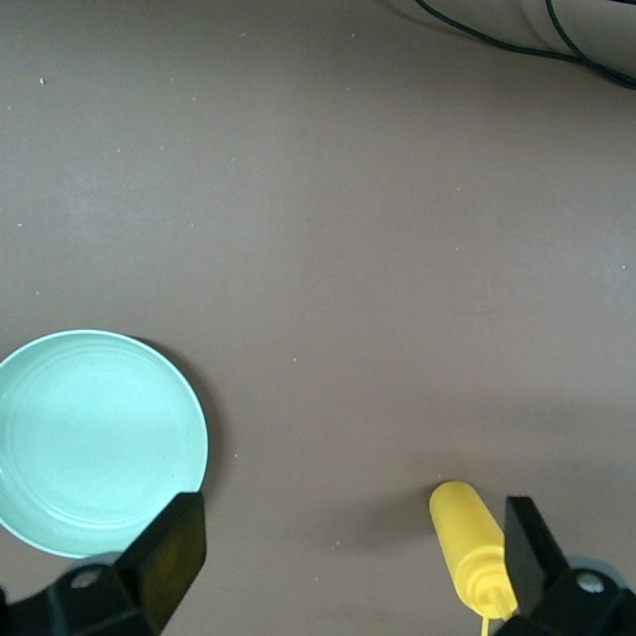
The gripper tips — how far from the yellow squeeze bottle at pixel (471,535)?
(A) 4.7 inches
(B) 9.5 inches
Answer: (B)
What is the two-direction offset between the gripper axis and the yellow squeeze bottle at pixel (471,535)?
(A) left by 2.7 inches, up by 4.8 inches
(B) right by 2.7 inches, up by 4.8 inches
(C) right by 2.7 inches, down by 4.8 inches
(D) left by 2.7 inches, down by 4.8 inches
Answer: (C)
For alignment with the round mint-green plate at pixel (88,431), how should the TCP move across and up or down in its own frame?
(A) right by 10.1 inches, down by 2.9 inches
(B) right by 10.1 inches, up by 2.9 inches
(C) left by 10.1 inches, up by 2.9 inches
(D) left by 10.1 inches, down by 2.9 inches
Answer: (D)
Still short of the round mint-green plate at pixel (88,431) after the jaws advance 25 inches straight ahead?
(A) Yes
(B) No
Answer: (B)
